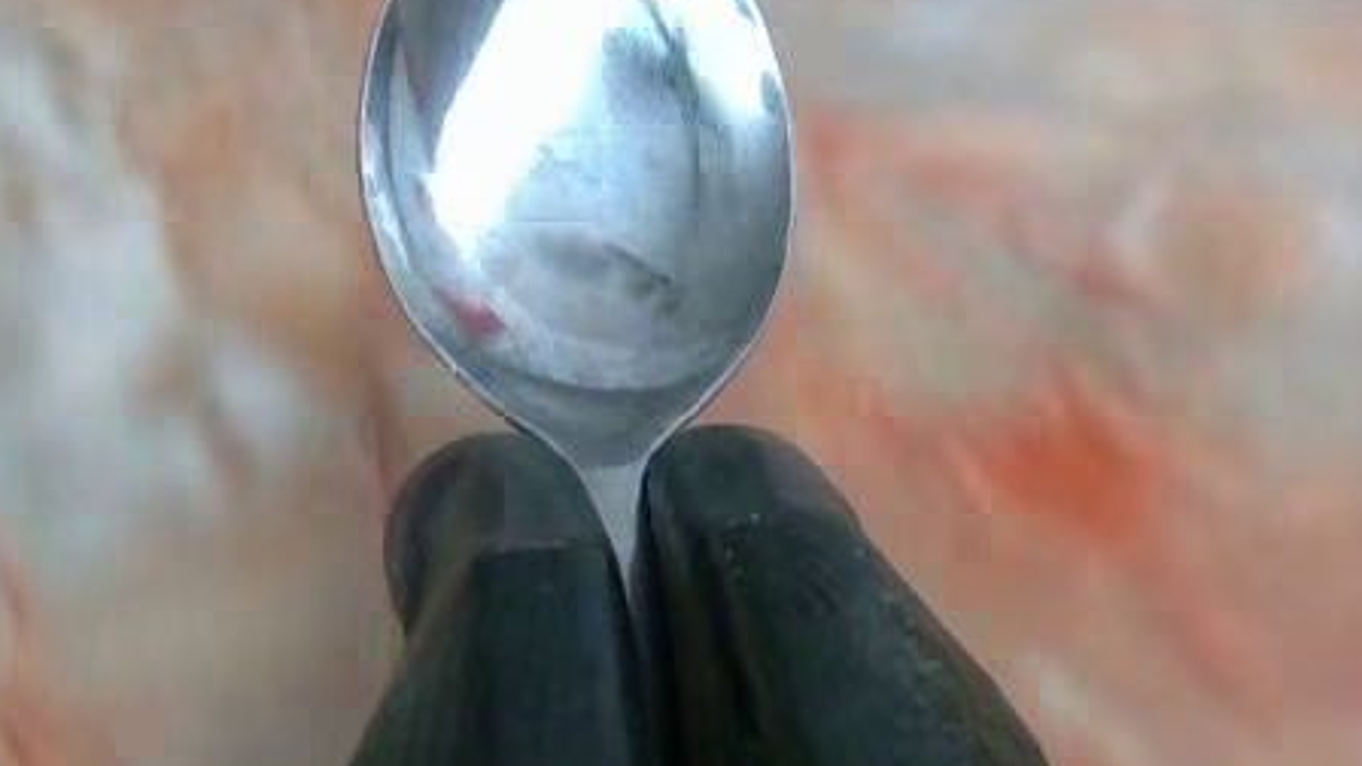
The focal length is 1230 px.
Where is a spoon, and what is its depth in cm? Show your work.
Pixel: (582, 153)
Edge pixels: (365, 79), (771, 300)
Apparent span = sqrt((771 - 365)**2 + (300 - 79)**2) = 462 px
Actual span ~ 4.1 cm
Distance = focal length * actual span / apparent span = 1230 * 4.1 / 462 = 10.9 cm
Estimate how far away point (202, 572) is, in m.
0.138
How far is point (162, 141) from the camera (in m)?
0.202
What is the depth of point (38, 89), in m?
0.212
